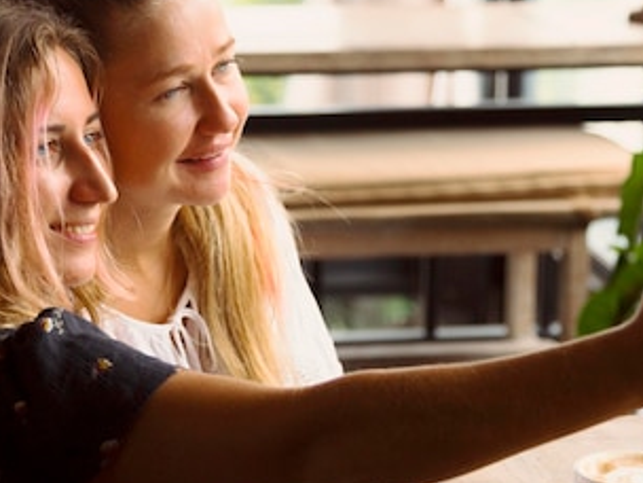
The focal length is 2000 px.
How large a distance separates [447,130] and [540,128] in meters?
0.18

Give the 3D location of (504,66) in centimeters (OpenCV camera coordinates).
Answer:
(35, -33, 381)

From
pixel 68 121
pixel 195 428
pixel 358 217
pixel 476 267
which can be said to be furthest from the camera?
pixel 476 267

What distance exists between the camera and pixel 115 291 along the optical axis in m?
1.80

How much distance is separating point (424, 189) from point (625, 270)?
0.76 m

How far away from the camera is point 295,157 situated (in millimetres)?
3701

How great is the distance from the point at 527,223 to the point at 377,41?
474 mm

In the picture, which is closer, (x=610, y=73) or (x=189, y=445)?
(x=189, y=445)

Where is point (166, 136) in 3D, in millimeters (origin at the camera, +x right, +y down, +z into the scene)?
(-134, -90, 1726)

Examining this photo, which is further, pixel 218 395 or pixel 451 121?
pixel 451 121

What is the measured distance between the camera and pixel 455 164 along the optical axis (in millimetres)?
3676

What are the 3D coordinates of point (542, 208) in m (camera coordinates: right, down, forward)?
(0.41, -0.06, 3.71)

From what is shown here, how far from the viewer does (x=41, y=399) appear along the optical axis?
127cm

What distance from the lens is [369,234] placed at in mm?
3654

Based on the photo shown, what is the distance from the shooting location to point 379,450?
3.98 ft

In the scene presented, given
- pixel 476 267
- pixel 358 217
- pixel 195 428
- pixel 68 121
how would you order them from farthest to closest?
pixel 476 267
pixel 358 217
pixel 68 121
pixel 195 428

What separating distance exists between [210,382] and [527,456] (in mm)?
677

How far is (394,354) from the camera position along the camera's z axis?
3936 mm

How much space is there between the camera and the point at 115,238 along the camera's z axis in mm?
1824

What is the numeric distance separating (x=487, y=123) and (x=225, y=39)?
209 centimetres

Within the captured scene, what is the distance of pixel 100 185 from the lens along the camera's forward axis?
58.3 inches

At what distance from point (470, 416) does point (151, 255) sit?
27.9 inches
